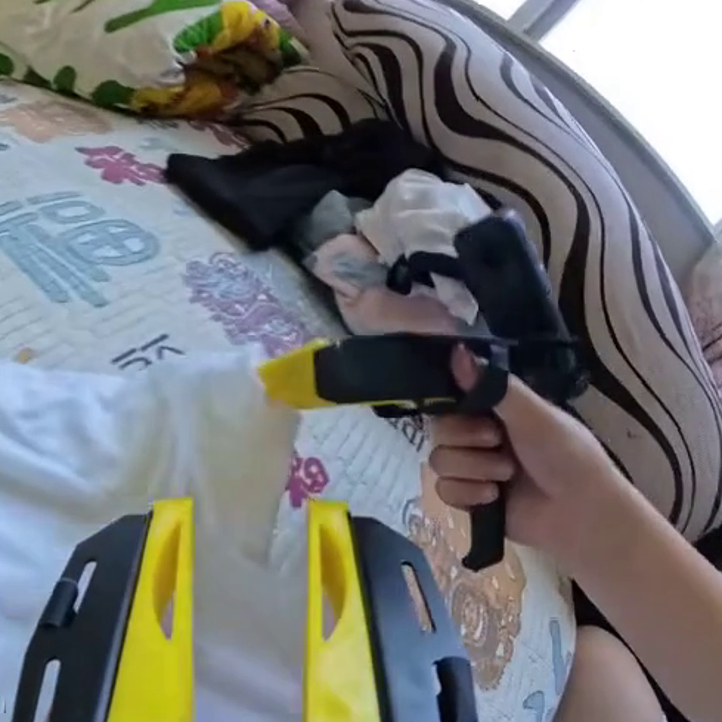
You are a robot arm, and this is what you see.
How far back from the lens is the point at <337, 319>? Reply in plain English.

Estimated at 48.3 centimetres.

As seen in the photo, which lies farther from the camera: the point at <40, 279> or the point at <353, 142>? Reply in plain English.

The point at <353, 142>.

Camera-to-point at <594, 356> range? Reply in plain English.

The camera is 47.8 centimetres from the point at <594, 356>.

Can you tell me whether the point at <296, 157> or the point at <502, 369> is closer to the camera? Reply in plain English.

The point at <502, 369> is closer to the camera.

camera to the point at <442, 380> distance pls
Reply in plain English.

Looks like 17.8 centimetres.

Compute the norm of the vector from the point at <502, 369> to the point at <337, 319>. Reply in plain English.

approx 31.9 centimetres

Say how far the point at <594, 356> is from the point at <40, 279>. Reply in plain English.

Approximately 56.4 centimetres.

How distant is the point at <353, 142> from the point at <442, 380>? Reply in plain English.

53.9 centimetres

